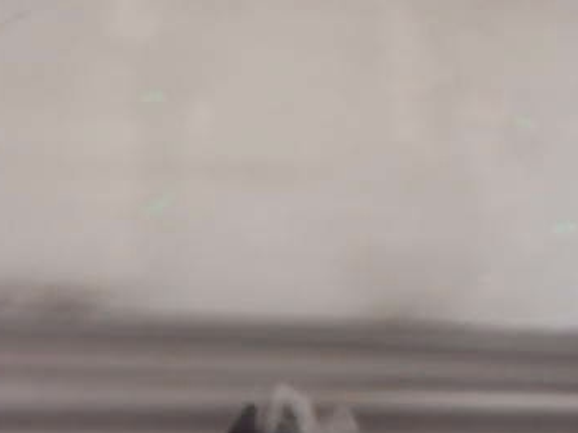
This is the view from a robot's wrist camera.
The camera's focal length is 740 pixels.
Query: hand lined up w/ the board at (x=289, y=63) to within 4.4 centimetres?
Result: no
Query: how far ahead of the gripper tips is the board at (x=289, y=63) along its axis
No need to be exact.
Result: 31 centimetres
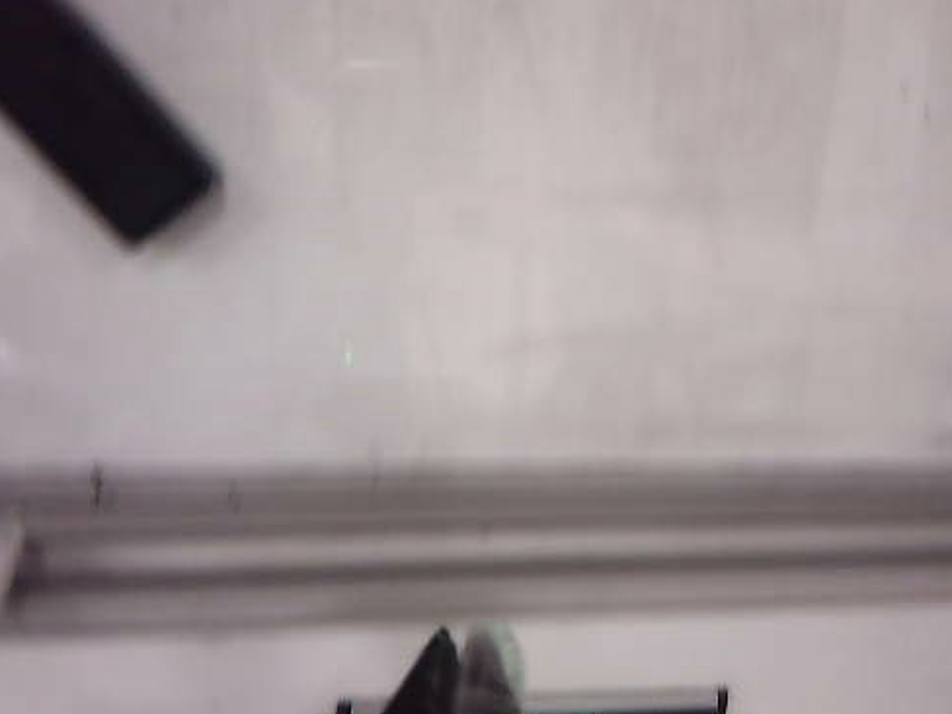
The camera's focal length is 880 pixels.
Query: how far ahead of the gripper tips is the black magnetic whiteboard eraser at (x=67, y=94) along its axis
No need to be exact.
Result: 30 centimetres
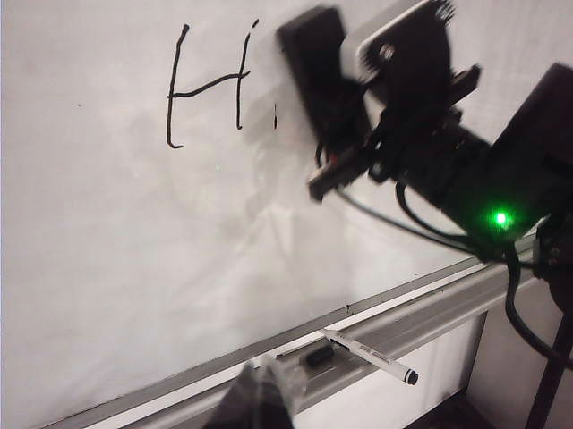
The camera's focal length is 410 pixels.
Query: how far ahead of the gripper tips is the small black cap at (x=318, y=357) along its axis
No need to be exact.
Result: 28 centimetres
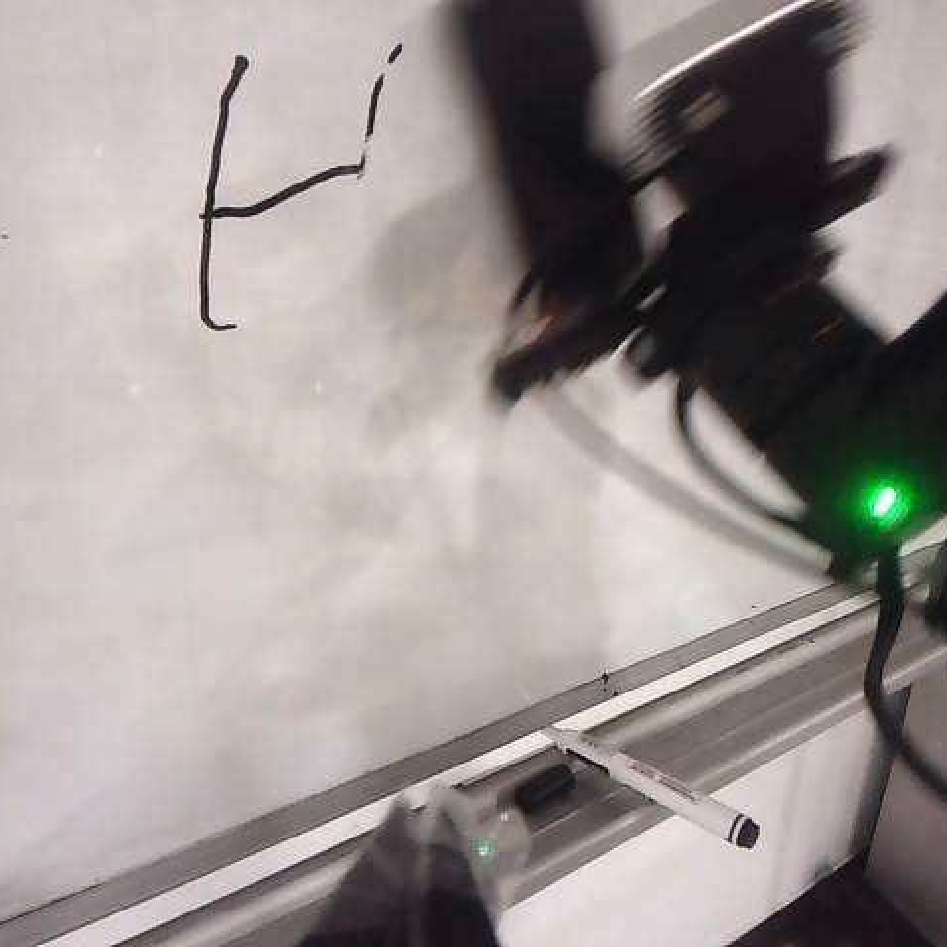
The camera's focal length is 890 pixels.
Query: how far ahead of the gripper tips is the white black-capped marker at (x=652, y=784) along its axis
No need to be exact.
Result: 27 centimetres
